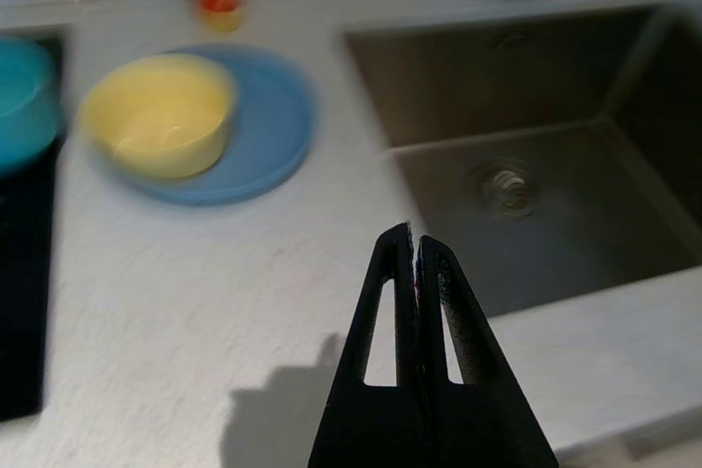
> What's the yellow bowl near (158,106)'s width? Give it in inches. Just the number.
4.7
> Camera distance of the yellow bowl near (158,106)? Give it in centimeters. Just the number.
43.7
